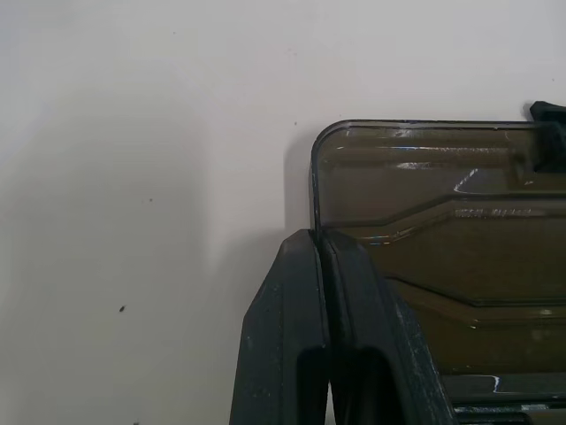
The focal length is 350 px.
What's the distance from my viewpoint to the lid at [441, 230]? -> about 10.7 cm
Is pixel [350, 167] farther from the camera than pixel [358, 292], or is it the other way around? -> pixel [350, 167]
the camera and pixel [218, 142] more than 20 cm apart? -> no
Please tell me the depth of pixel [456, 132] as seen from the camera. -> about 11.5 cm
